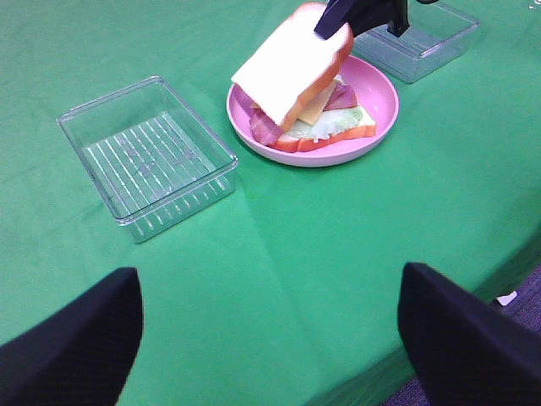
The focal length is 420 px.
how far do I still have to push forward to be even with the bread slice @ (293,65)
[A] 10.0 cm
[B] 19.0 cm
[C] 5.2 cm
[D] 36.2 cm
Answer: [D]
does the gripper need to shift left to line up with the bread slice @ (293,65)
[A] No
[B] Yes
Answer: [A]
